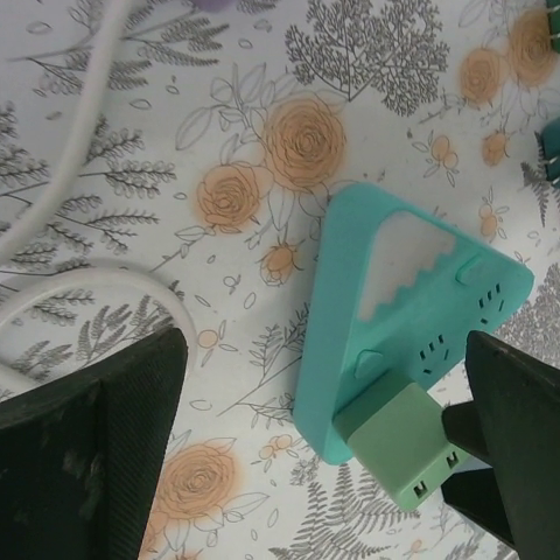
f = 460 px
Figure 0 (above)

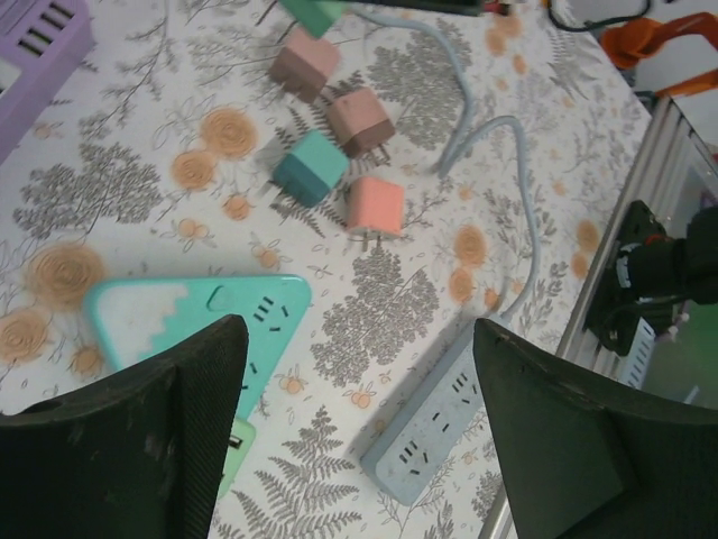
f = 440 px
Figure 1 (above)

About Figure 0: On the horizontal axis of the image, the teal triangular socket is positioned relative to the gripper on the right.
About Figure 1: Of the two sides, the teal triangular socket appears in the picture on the left.
